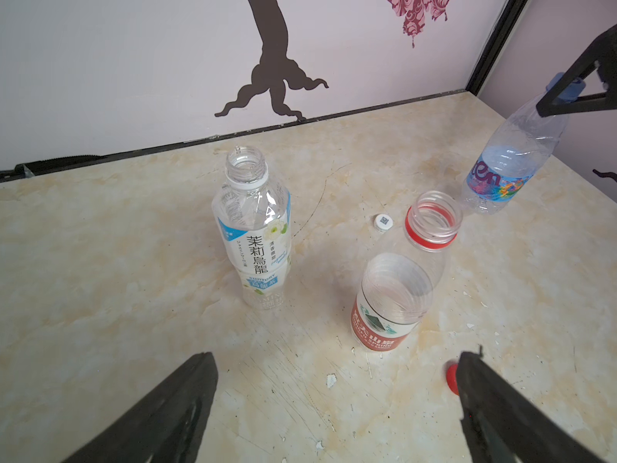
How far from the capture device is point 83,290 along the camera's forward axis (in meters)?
0.35

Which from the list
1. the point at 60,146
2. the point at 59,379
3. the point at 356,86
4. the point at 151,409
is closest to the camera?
the point at 151,409

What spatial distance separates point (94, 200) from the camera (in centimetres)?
42.7

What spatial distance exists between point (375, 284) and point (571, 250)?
17.46 inches

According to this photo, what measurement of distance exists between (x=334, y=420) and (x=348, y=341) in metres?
0.08

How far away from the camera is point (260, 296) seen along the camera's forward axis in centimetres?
30.1

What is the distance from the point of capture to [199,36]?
0.43m

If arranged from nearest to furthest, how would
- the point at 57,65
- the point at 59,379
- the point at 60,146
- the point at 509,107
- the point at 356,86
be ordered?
the point at 59,379
the point at 57,65
the point at 60,146
the point at 356,86
the point at 509,107

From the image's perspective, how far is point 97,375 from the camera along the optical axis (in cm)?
30.1

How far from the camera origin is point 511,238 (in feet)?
1.36

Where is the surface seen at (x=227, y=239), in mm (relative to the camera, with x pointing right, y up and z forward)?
(-64, -5, 218)

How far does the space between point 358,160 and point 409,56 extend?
0.31m

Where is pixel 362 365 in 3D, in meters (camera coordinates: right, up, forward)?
(0.065, -0.149, 0.308)

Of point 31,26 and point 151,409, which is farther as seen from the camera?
point 31,26

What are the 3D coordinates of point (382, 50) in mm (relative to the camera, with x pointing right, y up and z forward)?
(171, 386, 563)

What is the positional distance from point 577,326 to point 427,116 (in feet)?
1.59

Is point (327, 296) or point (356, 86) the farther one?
point (356, 86)

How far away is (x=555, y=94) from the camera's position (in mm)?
254

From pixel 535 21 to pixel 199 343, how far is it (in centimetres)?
94.2

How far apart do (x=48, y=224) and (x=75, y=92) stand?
19.6cm

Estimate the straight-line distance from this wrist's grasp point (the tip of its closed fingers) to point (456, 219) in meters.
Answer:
0.11

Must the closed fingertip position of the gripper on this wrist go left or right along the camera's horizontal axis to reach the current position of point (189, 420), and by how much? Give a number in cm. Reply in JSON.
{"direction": "left", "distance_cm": 4.7}

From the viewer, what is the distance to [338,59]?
0.54 meters

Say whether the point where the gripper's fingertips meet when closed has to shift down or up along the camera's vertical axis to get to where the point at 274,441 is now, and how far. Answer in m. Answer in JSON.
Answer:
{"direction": "down", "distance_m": 0.150}

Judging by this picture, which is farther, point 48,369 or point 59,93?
point 59,93

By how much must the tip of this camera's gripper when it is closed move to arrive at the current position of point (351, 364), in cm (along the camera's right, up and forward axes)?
(4.4, -10.0, 21.2)

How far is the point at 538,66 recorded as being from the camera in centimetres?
58.5
